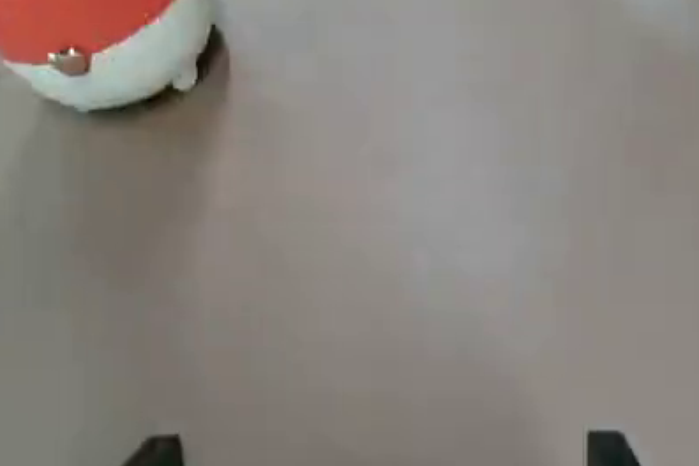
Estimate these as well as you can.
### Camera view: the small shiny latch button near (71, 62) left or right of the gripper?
left

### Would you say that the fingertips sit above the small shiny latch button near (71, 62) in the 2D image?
no

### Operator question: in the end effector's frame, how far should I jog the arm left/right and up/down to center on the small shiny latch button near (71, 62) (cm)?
left: 24.9, then up: 11.2

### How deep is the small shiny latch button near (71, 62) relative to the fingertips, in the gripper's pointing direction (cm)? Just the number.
34.4

